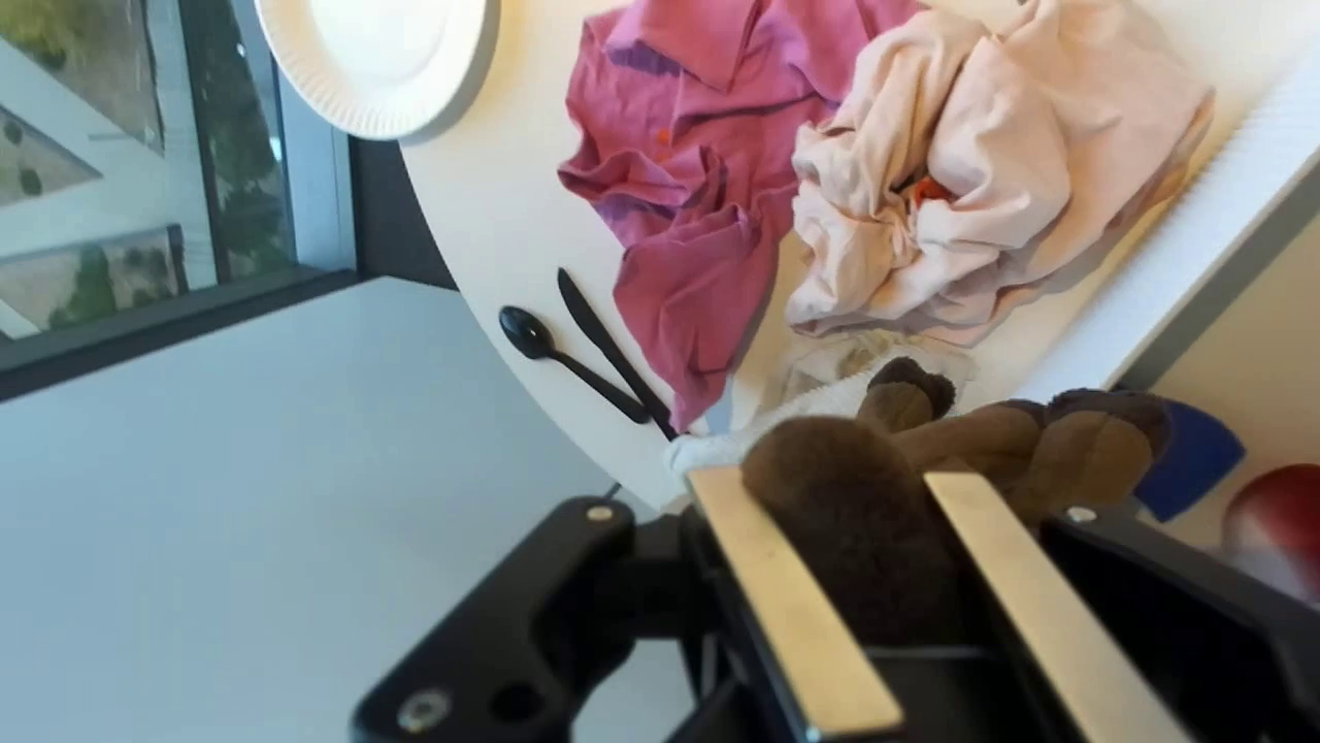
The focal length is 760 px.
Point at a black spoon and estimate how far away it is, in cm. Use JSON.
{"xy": [524, 328], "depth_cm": 63.2}
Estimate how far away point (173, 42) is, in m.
1.754
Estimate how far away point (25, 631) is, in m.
0.742
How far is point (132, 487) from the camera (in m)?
0.964
